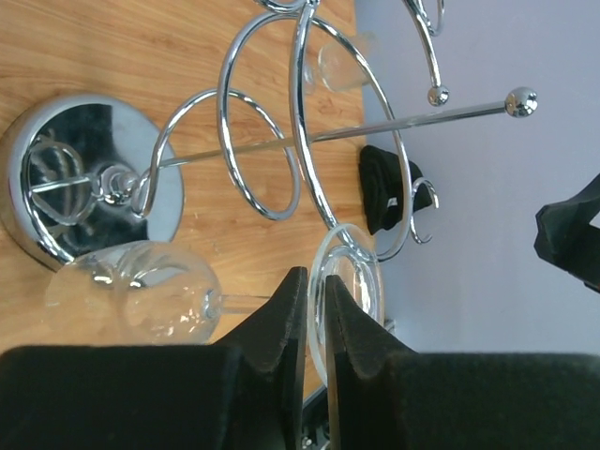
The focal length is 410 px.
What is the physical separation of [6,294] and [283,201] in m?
0.337

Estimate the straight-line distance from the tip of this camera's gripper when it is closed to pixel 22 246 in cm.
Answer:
23.4

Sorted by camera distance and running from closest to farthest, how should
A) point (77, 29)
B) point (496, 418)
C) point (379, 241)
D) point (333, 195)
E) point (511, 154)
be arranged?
point (496, 418) < point (77, 29) < point (333, 195) < point (511, 154) < point (379, 241)

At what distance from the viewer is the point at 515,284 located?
751mm

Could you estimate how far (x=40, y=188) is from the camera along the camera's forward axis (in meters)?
0.275

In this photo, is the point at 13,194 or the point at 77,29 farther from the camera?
the point at 77,29

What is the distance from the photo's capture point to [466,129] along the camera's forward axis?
0.768 meters

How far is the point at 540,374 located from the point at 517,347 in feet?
2.828

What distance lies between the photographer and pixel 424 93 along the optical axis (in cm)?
80.2

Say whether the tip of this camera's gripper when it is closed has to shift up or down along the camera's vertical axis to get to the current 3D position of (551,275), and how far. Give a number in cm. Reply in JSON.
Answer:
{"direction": "down", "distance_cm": 7.2}

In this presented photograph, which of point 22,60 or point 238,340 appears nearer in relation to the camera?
point 238,340

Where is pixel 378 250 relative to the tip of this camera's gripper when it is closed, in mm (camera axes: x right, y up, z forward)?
(159, -34, 692)

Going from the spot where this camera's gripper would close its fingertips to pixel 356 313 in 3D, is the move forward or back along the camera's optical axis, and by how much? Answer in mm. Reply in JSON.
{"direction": "back", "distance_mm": 50}

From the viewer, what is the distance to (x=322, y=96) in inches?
26.09

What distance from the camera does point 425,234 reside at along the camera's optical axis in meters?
0.831

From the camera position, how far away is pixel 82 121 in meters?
0.303

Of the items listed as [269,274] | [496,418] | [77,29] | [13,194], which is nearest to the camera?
[496,418]

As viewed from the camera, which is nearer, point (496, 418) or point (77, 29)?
point (496, 418)

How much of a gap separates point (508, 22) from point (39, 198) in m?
0.784

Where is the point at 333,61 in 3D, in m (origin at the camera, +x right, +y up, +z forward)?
(0.047, 0.229, 0.566)

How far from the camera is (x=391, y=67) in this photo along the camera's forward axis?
0.830m

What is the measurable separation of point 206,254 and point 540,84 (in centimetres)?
65.1

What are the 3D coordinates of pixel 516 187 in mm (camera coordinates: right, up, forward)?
(402, 71, 733)

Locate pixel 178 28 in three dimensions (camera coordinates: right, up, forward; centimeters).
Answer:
(-12.1, 19.7, 41.0)

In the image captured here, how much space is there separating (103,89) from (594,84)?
0.739m

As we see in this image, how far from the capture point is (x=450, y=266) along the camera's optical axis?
2.661ft

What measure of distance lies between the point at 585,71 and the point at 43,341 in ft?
2.730
